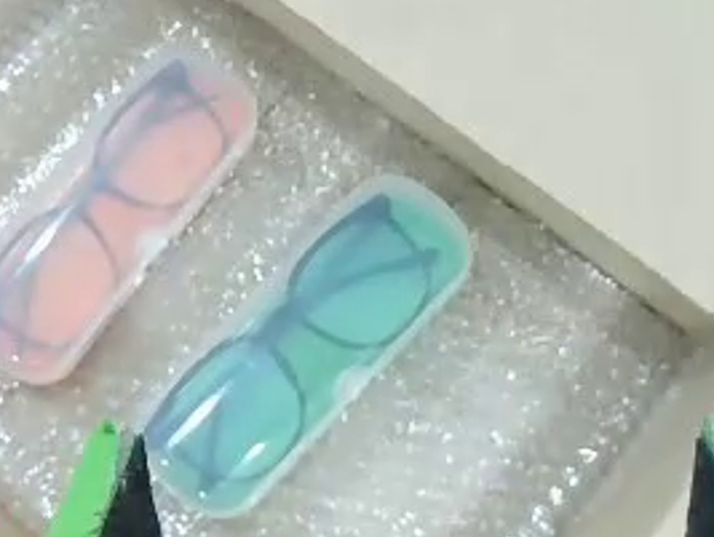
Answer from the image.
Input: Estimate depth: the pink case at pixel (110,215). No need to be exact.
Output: 435 mm.
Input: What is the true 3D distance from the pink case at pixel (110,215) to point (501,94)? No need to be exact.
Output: 196 mm.
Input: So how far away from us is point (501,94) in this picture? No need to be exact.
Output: 334 mm.
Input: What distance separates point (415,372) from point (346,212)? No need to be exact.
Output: 75 mm.
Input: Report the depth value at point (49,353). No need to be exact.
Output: 419 mm.
